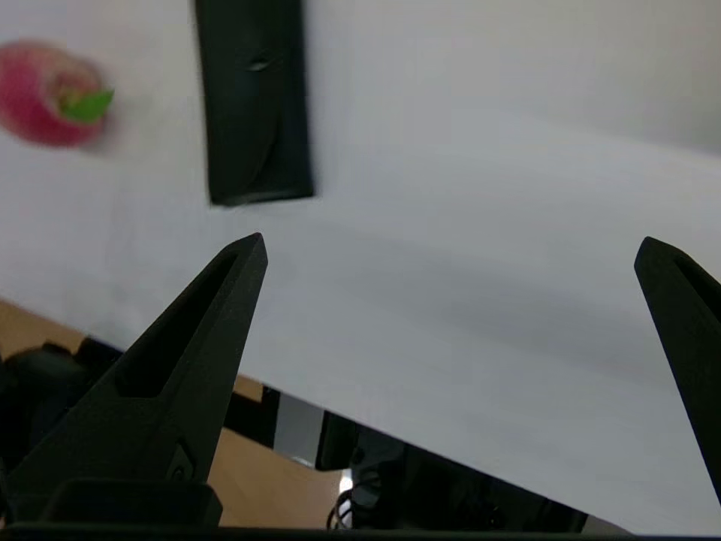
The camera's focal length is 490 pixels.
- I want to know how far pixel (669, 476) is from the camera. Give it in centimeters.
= 33.2
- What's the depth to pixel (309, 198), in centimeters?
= 42.4
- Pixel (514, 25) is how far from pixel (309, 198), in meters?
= 0.210
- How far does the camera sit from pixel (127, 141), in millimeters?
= 485
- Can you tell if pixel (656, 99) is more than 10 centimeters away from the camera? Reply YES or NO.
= YES
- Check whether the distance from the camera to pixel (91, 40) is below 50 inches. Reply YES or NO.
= YES
